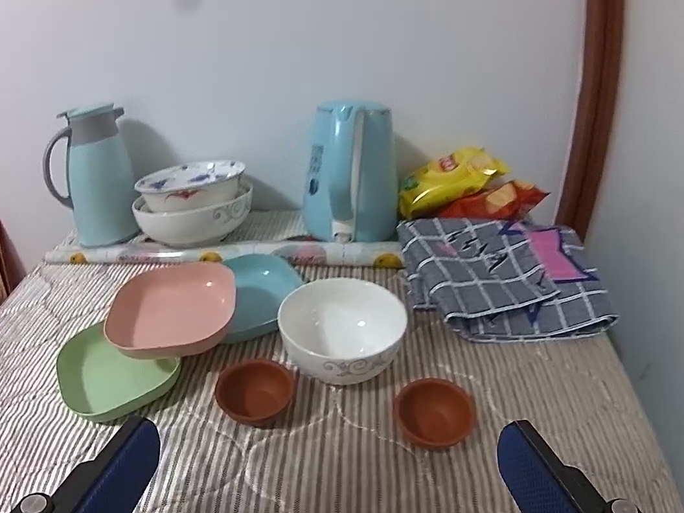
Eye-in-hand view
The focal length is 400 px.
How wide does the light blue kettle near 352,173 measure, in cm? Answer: 12.7 cm
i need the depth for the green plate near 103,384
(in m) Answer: 0.379 m
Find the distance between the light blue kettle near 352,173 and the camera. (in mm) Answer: 470 mm
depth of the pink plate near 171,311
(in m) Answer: 0.429 m
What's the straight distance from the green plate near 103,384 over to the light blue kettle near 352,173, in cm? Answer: 38.0 cm
